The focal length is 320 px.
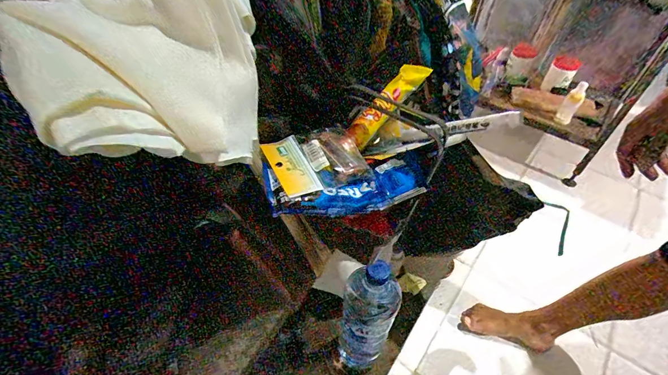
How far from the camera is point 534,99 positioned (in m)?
1.482

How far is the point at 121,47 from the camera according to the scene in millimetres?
194

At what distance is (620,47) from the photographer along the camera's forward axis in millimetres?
1569

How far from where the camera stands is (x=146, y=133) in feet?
0.556

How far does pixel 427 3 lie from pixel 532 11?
7.071ft

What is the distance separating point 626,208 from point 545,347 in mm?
727

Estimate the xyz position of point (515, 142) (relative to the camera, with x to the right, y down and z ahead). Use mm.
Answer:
(884, -222, 1554)

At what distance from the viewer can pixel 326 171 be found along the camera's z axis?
0.265 m

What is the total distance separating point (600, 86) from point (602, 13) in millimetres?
344

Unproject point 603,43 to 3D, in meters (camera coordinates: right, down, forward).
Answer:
(1.336, -0.714, 1.580)

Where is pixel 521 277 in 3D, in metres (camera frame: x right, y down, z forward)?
(0.744, 0.358, 1.266)

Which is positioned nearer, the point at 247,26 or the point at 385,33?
the point at 247,26

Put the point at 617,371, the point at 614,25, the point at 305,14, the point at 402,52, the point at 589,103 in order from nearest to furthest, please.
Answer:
1. the point at 305,14
2. the point at 402,52
3. the point at 617,371
4. the point at 589,103
5. the point at 614,25

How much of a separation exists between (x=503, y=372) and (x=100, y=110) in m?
1.059

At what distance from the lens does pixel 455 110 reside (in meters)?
0.505

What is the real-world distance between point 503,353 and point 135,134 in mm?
1058

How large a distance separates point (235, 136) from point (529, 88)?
1.679m

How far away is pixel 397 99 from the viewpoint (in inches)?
12.60

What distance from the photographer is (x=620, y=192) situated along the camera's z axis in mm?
1233

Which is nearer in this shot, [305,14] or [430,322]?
[305,14]

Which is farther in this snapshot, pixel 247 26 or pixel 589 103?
pixel 589 103

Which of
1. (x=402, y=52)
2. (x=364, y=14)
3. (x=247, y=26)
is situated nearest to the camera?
(x=247, y=26)

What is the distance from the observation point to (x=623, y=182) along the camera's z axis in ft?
4.038
